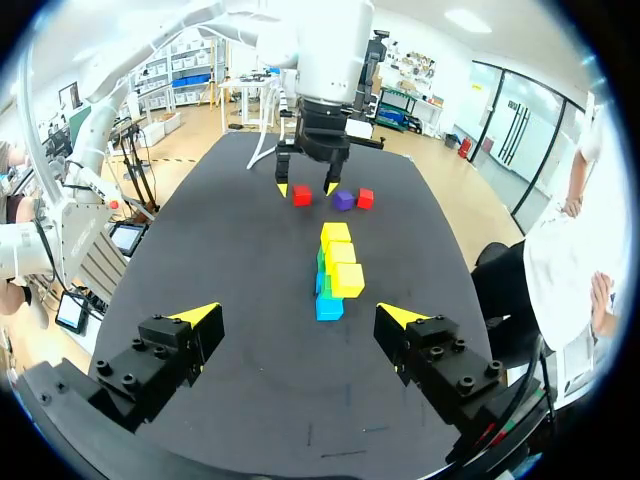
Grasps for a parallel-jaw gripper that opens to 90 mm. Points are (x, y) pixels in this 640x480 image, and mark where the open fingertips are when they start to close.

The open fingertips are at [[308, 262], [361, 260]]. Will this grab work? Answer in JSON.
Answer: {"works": true}

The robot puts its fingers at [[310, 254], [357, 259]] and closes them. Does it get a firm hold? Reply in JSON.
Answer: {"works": true}

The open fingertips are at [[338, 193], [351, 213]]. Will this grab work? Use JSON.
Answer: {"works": true}

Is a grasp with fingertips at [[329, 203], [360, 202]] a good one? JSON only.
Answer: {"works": false, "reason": "blocked"}

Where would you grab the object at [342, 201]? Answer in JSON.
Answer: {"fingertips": [[328, 197], [352, 212]]}

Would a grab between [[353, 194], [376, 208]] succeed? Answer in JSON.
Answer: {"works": true}

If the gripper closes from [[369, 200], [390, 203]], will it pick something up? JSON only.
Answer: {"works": false, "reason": "finger_hits_object"}

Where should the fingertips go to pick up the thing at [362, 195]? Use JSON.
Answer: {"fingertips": [[352, 199], [374, 203]]}

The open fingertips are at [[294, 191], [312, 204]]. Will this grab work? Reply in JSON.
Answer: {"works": true}

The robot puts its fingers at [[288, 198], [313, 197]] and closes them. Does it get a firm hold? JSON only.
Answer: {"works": true}

